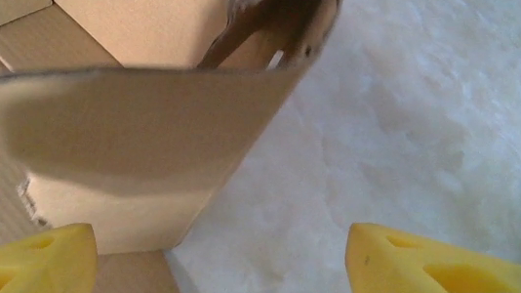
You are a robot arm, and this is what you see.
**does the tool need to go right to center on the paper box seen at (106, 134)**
no

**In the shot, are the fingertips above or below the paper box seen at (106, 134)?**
below

